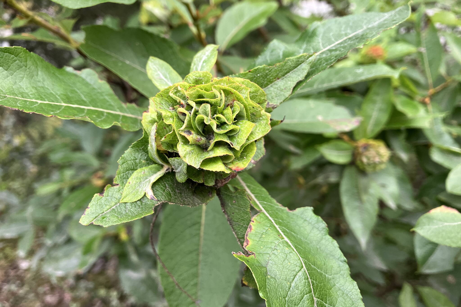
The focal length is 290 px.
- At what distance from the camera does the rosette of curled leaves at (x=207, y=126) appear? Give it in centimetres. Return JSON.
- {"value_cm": 8.4}
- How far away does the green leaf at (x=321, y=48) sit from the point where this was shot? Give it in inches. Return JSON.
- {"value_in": 4.1}
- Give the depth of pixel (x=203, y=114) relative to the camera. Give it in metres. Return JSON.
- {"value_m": 0.081}
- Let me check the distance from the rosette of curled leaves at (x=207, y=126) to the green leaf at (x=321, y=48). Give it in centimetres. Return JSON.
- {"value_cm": 5.3}
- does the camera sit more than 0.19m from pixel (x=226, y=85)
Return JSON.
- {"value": false}
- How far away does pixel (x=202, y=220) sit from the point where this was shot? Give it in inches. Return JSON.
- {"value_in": 5.5}
